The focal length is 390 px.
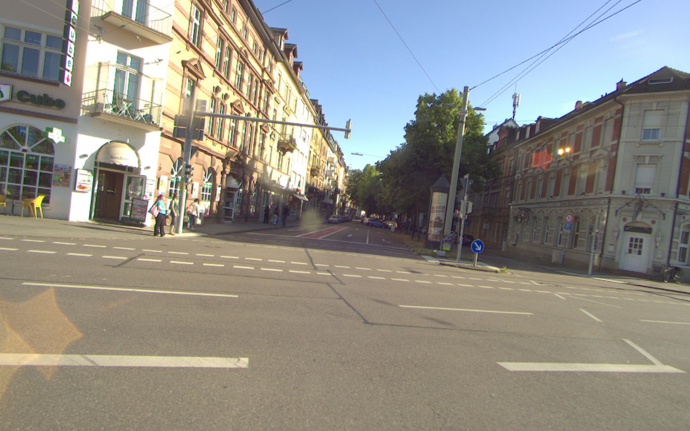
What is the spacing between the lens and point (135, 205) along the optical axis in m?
17.4

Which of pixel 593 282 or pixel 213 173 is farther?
pixel 213 173

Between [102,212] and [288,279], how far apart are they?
46.7 ft

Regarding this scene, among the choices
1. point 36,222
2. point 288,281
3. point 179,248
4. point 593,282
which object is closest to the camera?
point 288,281

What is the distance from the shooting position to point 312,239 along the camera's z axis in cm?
2324

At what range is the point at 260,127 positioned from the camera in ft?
110

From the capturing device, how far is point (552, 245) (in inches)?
1294

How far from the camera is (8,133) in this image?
17.4m

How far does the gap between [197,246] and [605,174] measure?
26999mm

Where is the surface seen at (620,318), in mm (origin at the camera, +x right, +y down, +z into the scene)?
(6321, 2276, 8783)

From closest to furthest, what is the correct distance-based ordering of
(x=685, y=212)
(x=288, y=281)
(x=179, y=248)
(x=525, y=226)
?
(x=288, y=281) → (x=179, y=248) → (x=685, y=212) → (x=525, y=226)

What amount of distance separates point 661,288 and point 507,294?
14.9 metres

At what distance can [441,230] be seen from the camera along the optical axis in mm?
27973

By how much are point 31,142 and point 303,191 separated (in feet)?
128

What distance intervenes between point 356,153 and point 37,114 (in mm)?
31493

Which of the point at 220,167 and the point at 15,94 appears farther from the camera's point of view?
the point at 220,167

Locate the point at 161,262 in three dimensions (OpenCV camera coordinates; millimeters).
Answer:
(-4148, 1030, 8983)

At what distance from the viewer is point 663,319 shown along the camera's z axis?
30.9 feet

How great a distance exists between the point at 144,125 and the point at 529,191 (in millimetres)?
35531

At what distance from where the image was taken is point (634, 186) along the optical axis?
2449cm

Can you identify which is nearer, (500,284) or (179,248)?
(179,248)

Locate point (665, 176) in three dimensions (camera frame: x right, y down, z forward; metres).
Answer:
(19.62, -2.29, 23.53)

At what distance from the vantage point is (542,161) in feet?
122
